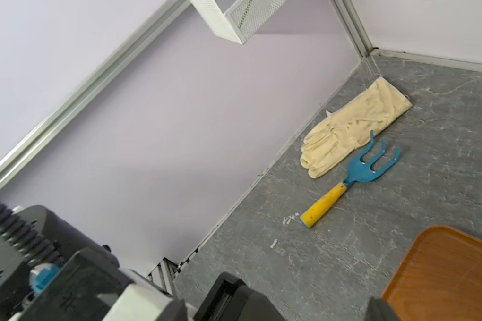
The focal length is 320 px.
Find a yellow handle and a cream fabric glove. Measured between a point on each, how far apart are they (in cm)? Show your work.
Yellow handle: at (315, 212), depth ≈ 58.0 cm
Cream fabric glove: at (340, 133), depth ≈ 67.7 cm
Difference across the image ≈ 15.2 cm
Depth difference = 67.7 − 58.0 = 9.7 cm
Straight-line distance = √(difference across the image² + depth difference²) = √(15.2² + 9.7²) = 18.0 cm
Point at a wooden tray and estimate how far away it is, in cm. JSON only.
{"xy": [457, 285], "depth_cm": 39.7}
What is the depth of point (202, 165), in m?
0.732
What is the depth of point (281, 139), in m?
0.808
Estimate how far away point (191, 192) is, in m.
0.736
